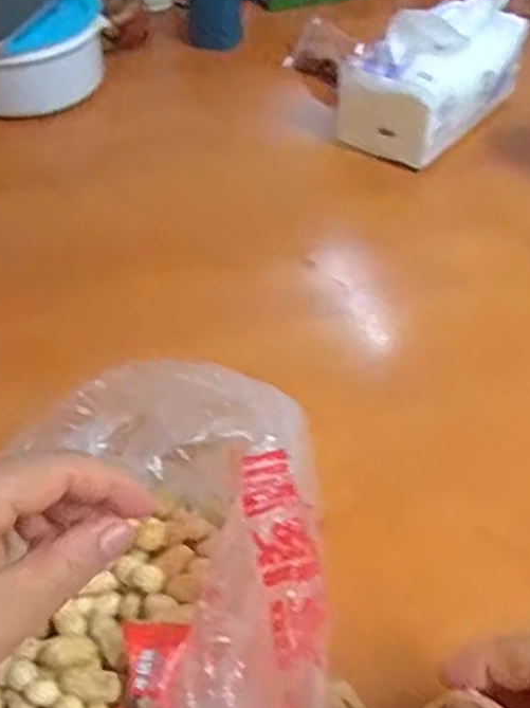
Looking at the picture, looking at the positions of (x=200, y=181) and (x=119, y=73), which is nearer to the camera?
(x=200, y=181)

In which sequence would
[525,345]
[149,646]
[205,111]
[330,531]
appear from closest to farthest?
[149,646] → [330,531] → [525,345] → [205,111]

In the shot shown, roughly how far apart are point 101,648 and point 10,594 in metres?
0.115

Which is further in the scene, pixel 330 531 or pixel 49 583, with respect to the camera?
pixel 330 531

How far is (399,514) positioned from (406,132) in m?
0.366

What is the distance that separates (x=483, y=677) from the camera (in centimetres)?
28.5

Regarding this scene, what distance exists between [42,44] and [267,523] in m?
0.562

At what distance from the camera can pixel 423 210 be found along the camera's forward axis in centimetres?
62.9

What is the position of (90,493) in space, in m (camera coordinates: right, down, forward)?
(-0.066, 0.053, 0.292)

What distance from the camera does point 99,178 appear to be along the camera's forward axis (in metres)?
0.695

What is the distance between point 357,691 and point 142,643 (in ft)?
0.326

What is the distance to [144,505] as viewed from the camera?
0.307 meters

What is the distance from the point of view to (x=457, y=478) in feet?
1.438

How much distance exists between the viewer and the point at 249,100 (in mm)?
777

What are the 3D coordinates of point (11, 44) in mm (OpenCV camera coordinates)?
(-226, -275, 696)

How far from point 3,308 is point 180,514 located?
276 millimetres

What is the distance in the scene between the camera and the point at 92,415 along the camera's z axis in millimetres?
410

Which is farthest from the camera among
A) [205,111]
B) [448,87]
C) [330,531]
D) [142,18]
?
[142,18]

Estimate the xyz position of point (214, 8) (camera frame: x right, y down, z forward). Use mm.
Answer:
(-55, -369, 842)

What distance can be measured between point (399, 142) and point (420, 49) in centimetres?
7.7

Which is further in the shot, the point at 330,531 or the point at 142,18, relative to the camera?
the point at 142,18

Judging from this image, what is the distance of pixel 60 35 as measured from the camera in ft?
2.389

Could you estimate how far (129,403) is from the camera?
16.23 inches
